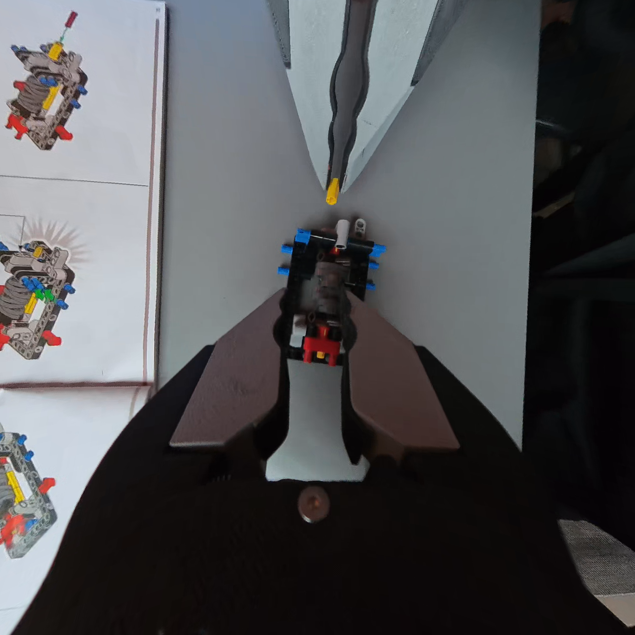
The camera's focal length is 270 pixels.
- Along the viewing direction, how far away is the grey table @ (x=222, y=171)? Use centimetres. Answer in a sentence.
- The grey table @ (x=222, y=171) has a depth from the camera of 19.1 cm.
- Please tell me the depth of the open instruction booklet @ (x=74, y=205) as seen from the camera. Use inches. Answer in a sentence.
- The open instruction booklet @ (x=74, y=205) is at a depth of 6.7 in.
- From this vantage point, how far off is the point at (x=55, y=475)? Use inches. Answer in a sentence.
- Measured from the camera, the point at (x=55, y=475) is 6.1 in away.
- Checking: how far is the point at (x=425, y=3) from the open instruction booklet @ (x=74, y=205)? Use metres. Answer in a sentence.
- The segment joining the point at (x=425, y=3) and the open instruction booklet @ (x=74, y=205) has a length of 0.216 m.
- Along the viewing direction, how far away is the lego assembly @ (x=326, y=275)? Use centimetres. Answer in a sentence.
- The distance from the camera to the lego assembly @ (x=326, y=275) is 16.9 cm.
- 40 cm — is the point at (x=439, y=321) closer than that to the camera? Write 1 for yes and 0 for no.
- 1
